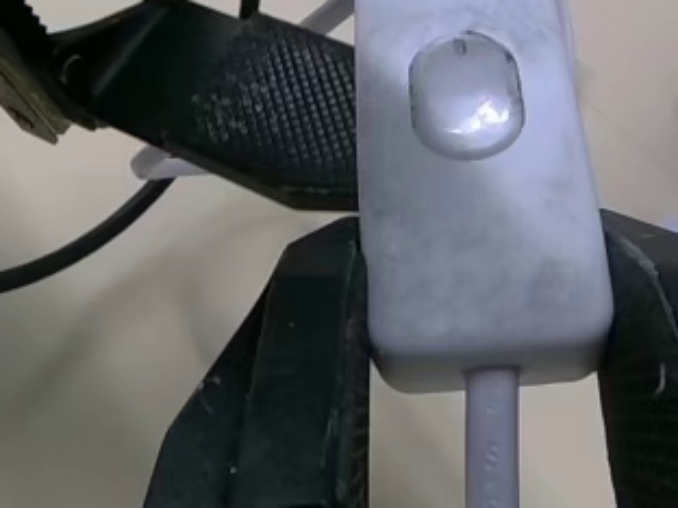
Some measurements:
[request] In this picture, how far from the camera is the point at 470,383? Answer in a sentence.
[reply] The range from the camera to the point at 470,383 is 3.3 inches.
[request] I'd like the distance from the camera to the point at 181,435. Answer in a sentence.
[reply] The distance from the camera to the point at 181,435 is 2.6 inches.
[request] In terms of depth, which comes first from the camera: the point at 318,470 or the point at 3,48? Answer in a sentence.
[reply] Between the point at 318,470 and the point at 3,48, the one that comes first in depth is the point at 318,470.
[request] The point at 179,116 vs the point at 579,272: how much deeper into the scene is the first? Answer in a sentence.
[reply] The extra depth of the point at 179,116 over the point at 579,272 is 1.9 inches.
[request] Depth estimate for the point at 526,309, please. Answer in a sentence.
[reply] The range from the camera to the point at 526,309 is 3.2 inches.
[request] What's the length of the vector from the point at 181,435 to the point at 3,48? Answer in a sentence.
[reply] The straight-line distance between the point at 181,435 and the point at 3,48 is 3.4 inches.
